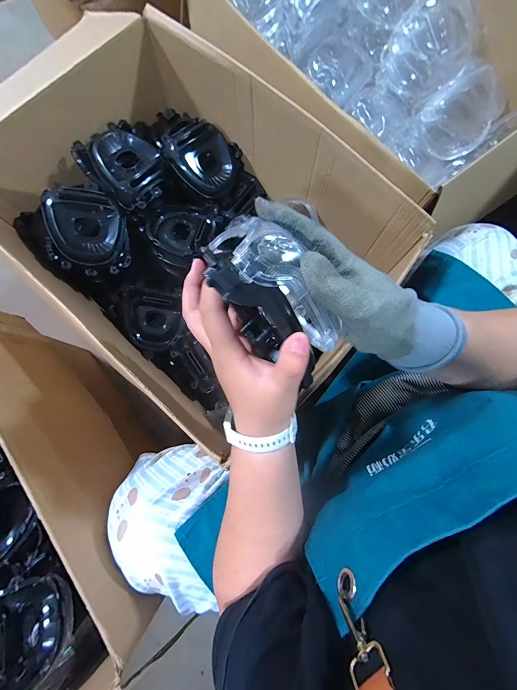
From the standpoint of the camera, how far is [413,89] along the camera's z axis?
66.5 centimetres

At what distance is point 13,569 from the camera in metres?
0.528

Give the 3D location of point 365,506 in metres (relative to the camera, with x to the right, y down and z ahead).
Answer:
(0.094, 0.142, 0.259)

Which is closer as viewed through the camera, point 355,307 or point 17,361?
point 355,307

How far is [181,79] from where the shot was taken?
574 millimetres

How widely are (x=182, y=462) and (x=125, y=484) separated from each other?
0.076 metres

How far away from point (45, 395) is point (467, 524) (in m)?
0.567

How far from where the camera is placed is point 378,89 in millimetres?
710

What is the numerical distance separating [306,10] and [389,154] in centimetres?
44.5

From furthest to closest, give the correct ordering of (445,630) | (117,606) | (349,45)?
(349,45) > (117,606) > (445,630)

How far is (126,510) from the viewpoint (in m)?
0.360

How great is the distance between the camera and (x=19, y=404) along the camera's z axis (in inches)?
16.73

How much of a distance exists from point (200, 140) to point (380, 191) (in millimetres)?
378

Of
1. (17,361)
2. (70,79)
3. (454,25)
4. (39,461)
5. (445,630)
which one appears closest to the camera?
(445,630)

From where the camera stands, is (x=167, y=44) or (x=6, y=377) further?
(x=167, y=44)

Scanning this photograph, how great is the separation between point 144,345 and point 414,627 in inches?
24.24

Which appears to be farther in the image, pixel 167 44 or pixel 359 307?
pixel 167 44

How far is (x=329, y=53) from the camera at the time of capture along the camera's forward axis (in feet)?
2.180

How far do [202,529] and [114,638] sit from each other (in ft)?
0.482

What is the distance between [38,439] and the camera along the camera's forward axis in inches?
16.38

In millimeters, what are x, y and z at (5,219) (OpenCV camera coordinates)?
(-491, -243, 570)

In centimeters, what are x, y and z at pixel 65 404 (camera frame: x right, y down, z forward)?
(-33.5, 10.4, 51.0)

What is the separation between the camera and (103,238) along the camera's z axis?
0.553 m
